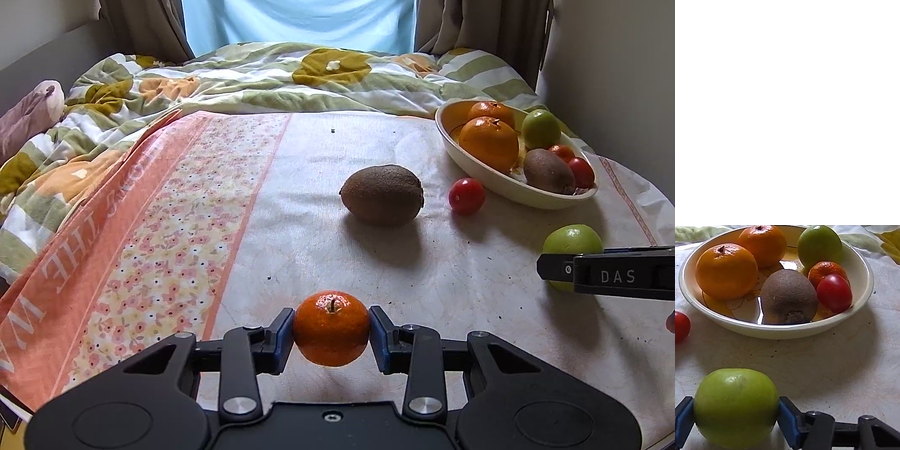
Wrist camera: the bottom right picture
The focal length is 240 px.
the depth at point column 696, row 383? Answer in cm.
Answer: 18.4 centimeters
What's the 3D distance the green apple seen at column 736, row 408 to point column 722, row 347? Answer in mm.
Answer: 107 millimeters
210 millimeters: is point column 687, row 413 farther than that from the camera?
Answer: no
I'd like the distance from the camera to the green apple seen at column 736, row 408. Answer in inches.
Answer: 4.4 inches
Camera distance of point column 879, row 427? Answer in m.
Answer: 0.087 meters
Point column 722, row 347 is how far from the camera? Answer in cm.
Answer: 21.1 centimeters
